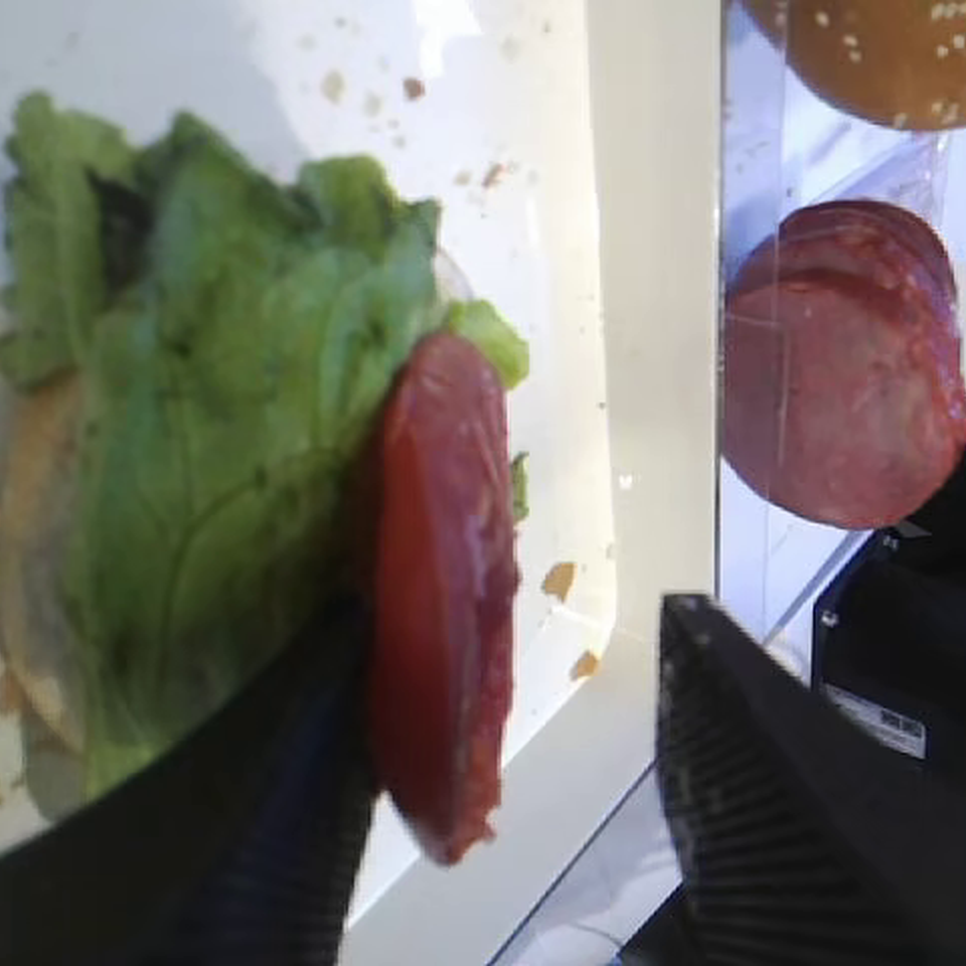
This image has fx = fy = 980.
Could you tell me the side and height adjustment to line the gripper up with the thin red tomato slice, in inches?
left 0.3, up 0.8
